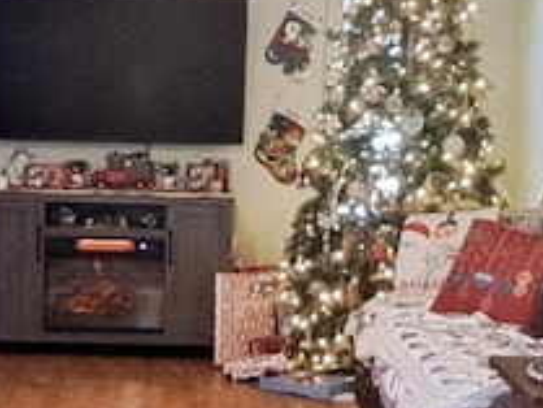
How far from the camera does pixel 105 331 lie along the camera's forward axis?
22.9 ft

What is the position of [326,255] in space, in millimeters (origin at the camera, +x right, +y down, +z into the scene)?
(243, 235, 6398)

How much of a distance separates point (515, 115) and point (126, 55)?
2.03 metres

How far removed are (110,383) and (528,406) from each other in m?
3.22

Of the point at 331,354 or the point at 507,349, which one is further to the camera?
the point at 331,354

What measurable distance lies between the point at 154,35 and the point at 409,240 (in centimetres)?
199

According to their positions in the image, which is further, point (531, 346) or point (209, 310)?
point (209, 310)

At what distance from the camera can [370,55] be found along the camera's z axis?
20.6ft

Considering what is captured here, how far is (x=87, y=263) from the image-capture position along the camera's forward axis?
6.97 meters

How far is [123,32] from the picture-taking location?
708 centimetres

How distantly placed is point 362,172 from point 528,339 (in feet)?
5.13

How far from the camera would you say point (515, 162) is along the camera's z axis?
24.0 ft

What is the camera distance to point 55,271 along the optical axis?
6.97 m

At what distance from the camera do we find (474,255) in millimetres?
5495

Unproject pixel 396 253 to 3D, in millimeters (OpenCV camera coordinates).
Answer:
(535, 213, 6147)

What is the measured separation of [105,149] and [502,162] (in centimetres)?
203

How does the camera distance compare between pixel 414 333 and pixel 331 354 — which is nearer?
pixel 414 333

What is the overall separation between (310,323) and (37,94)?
1.89 metres

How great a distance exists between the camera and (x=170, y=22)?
710cm

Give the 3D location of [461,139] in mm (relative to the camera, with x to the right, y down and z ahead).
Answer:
(833, -289, 6297)

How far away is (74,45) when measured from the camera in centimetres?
707
